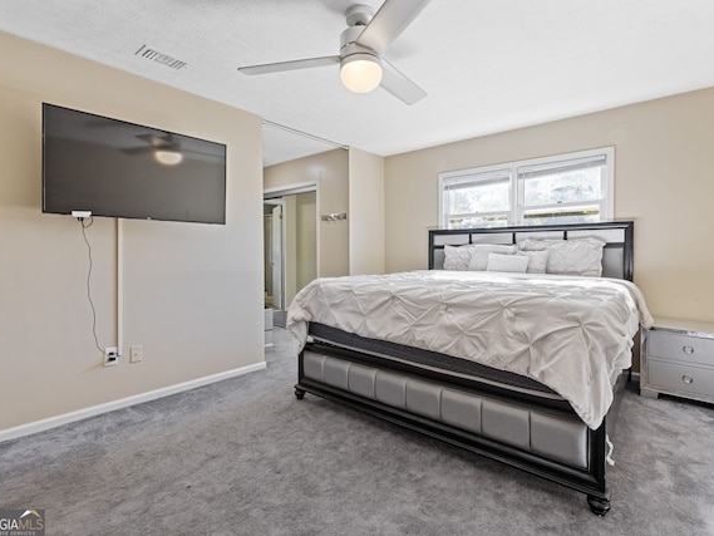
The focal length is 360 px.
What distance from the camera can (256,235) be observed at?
12.4ft

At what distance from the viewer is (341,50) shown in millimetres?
2095

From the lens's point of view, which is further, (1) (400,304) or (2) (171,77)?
(2) (171,77)

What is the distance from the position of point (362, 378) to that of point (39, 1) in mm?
2911

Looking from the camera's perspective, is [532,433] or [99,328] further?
[99,328]

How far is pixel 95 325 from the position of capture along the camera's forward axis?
2.73 metres

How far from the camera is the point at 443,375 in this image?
2129 millimetres

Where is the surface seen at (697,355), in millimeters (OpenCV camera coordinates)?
(2580, 667, 2683)

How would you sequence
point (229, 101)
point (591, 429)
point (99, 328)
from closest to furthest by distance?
point (591, 429), point (99, 328), point (229, 101)

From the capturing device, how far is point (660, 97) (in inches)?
126

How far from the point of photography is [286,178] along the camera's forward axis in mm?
5779

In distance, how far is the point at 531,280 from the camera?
2792mm

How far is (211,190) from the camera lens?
10.5 feet

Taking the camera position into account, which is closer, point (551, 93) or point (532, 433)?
point (532, 433)

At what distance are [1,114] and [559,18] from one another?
11.5 ft

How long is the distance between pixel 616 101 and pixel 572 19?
62.3 inches

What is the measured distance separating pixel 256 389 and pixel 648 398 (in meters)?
3.25

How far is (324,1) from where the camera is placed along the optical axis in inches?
80.0

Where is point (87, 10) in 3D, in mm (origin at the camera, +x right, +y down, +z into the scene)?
(-1559, -1489, 2145)

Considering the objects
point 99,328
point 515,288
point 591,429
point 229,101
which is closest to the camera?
point 591,429

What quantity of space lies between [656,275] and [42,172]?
4879mm

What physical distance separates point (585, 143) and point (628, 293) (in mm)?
1880

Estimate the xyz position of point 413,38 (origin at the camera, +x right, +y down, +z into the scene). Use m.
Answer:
(0.37, -1.51, 2.38)
